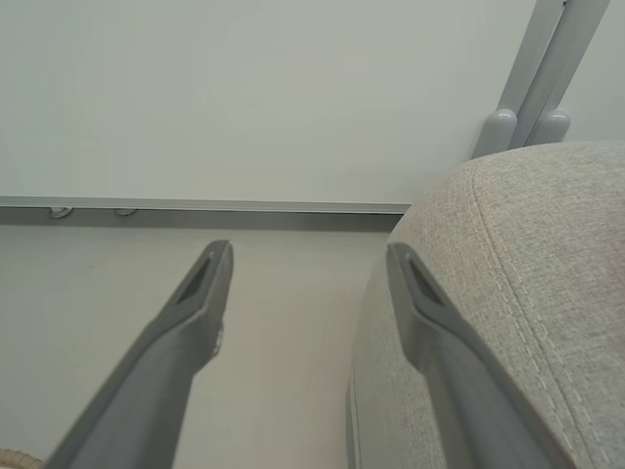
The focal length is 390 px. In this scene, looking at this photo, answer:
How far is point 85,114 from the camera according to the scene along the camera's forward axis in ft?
1.504

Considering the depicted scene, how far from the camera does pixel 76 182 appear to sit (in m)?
0.533

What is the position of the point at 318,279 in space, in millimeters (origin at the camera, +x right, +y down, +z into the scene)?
(9, 65, 566)

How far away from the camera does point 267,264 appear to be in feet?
1.907

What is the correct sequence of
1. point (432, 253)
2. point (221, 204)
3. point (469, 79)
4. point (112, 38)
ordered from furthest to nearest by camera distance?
point (221, 204) > point (469, 79) > point (112, 38) > point (432, 253)

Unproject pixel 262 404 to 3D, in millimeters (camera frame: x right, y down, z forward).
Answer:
(-56, 193, 440)

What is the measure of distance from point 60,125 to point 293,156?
0.995ft

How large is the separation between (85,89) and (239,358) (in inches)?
14.75

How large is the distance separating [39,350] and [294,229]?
0.391m

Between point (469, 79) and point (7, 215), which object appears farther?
point (7, 215)

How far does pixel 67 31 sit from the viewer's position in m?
0.390

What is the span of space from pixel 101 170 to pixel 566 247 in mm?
542

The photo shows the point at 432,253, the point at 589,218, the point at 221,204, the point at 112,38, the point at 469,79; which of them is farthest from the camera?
the point at 221,204

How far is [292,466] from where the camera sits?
0.400m

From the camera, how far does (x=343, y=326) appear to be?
51.4 cm

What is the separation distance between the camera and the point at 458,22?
0.402 m

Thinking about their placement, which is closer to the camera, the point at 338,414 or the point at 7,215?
the point at 338,414

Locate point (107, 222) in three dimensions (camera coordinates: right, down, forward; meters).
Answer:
(-0.344, -0.020, 0.631)

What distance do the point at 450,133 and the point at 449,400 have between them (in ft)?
1.569

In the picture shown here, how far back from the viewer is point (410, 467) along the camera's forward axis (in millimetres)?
181

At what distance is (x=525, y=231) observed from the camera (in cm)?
18.5

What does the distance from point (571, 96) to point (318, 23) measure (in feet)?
1.044

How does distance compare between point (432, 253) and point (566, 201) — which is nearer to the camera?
point (566, 201)
